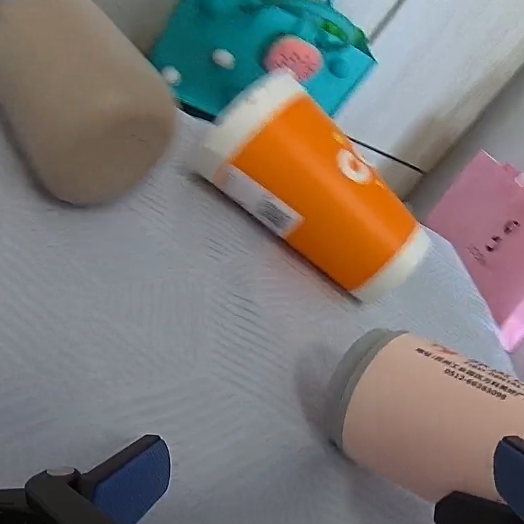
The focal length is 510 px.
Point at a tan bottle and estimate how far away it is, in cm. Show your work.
Location: (418, 412)
Edge pixels: (433, 502), (496, 370)
Size in the image = √((496 - 433)² + (502 - 370)²) = 146 px
Physical size ≈ 5.8 cm
Depth = focal length · physical size / size in the image = 510 · 5.8 / 146 = 20.3 cm
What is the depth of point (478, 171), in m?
0.94
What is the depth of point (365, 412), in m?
0.20
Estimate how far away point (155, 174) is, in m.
0.28
